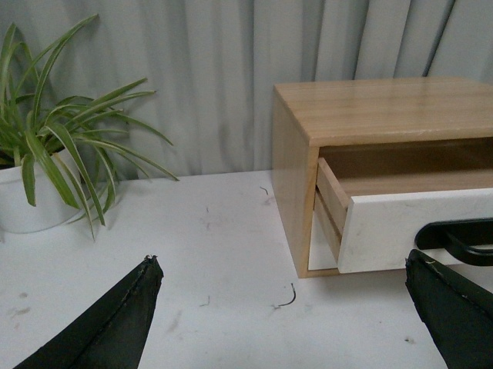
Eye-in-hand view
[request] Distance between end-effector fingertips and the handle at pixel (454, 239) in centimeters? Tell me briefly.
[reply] Close to 21.6 cm.
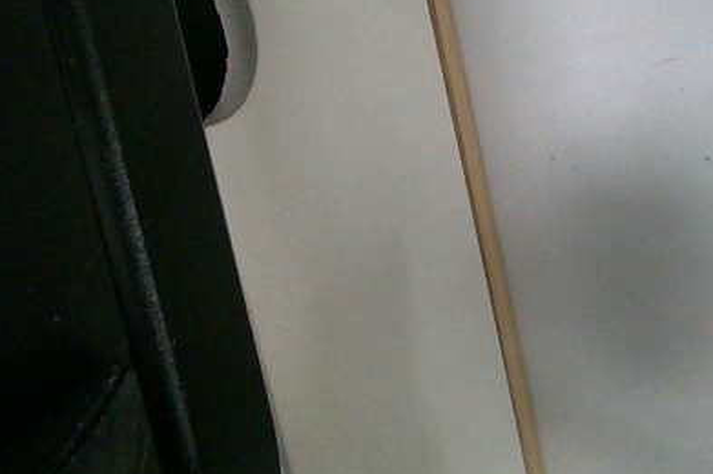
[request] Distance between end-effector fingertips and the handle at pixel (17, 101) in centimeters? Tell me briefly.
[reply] Close to 6.0 cm.
